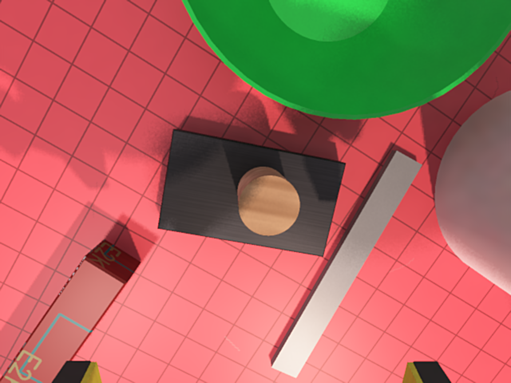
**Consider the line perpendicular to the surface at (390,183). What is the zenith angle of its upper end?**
0 degrees

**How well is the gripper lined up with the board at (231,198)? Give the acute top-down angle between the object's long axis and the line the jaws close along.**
11 degrees

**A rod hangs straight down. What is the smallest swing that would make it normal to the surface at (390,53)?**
48 degrees

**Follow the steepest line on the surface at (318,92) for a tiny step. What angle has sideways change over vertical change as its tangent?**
39 degrees

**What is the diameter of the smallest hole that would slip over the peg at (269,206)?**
2 centimetres

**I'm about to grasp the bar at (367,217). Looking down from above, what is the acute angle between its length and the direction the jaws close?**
63 degrees

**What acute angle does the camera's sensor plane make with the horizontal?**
11 degrees

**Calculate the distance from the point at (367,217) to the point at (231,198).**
5 centimetres

